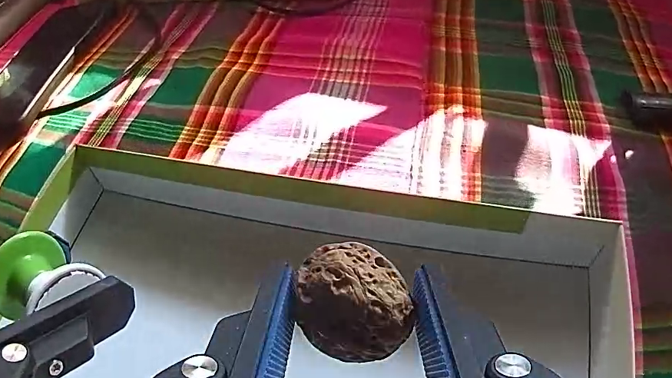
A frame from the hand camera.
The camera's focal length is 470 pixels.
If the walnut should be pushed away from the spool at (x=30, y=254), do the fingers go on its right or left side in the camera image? Left.
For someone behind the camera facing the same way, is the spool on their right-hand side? No.
